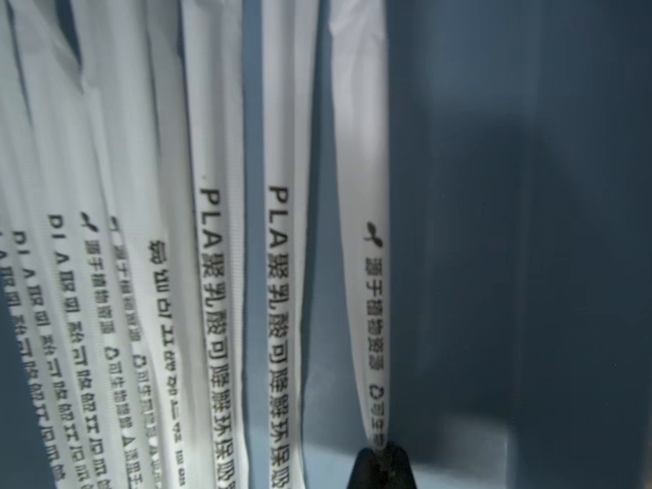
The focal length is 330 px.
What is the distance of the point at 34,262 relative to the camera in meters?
0.115

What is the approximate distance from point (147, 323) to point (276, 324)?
3.8 cm

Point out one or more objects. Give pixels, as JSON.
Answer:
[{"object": "storage box", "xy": [548, 223]}]

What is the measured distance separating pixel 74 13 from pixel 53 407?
11.6 centimetres

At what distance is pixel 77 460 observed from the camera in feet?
0.410

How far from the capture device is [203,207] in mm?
93

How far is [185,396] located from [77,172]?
65 mm

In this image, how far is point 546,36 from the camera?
6.9 centimetres

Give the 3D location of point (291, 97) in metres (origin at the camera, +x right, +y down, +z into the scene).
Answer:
(-0.007, -0.033, 0.086)

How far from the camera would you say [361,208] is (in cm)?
8.3

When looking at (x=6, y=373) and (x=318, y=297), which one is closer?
(x=318, y=297)

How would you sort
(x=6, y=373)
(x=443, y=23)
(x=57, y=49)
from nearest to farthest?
1. (x=443, y=23)
2. (x=57, y=49)
3. (x=6, y=373)

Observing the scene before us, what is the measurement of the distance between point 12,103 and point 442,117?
0.118m

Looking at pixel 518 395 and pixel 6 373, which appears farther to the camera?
pixel 6 373

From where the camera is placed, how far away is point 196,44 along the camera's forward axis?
8.8 centimetres

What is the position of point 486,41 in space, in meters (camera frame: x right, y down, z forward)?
(0.037, -0.043, 0.074)

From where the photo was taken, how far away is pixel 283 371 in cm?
9.5

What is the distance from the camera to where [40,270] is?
11.6cm
